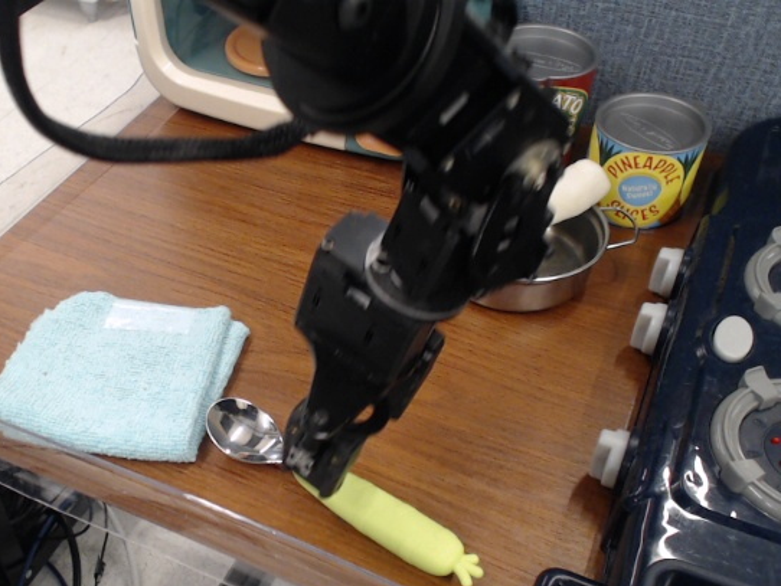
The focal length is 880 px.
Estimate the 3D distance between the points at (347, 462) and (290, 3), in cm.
20.3
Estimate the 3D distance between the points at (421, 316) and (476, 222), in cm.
3.8
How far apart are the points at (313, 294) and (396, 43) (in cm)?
15.3
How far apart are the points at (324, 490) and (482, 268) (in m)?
0.120
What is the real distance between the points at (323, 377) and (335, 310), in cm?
2.5
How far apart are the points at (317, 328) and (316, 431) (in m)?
0.045
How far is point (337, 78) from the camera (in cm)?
18.6
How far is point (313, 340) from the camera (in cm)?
33.5
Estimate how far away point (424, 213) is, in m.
0.280
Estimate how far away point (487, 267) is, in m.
0.281
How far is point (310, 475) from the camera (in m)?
0.363
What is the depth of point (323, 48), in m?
0.173
